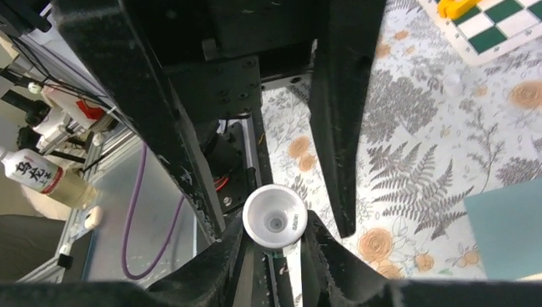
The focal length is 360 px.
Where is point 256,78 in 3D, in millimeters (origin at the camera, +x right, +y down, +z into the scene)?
(-6, -33, 162)

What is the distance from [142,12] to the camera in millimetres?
120

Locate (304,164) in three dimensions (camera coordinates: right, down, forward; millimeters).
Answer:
(50, 17, 537)

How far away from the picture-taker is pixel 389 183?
0.432 meters

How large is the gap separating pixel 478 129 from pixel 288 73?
12.67 inches

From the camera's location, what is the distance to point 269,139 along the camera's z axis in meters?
0.621

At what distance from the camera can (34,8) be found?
0.391m

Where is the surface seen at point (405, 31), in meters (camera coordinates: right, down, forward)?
(0.214, -0.193, 0.574)

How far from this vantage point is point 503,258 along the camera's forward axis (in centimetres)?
31.5

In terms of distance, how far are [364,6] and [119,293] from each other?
4.70 inches

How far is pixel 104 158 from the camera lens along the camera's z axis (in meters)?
1.022

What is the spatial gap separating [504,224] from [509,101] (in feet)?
0.500

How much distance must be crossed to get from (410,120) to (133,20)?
417 mm

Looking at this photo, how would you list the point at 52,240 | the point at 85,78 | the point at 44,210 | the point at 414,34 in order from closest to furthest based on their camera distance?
the point at 414,34 → the point at 85,78 → the point at 52,240 → the point at 44,210

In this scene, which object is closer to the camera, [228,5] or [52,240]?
[228,5]

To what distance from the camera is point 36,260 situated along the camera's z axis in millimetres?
1439

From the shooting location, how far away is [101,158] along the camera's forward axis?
103.5 centimetres

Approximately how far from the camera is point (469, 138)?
15.90 inches

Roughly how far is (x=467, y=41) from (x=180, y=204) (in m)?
0.523

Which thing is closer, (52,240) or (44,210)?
(52,240)

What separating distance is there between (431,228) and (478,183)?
68 millimetres

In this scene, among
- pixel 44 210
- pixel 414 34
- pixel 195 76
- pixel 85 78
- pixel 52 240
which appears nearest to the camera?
pixel 195 76
